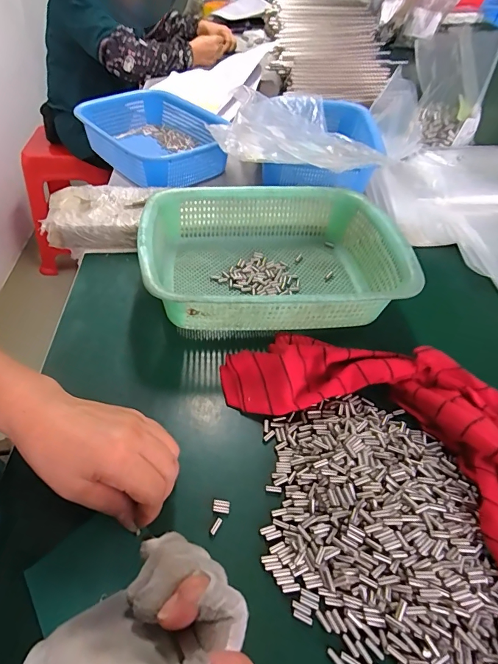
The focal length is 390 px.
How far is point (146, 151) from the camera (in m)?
0.692
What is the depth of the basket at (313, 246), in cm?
48.0
